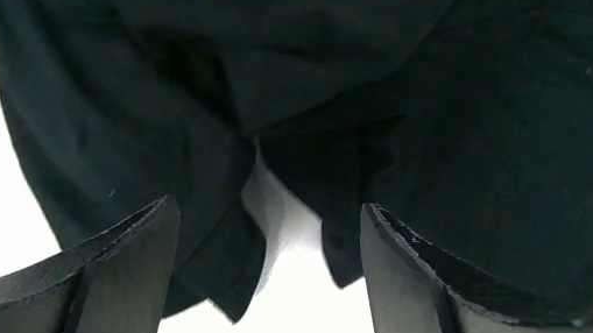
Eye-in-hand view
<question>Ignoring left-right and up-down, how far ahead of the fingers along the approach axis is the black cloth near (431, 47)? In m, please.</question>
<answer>0.120m.</answer>
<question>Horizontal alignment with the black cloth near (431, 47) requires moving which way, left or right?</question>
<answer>For the black cloth near (431, 47), it's right.</answer>
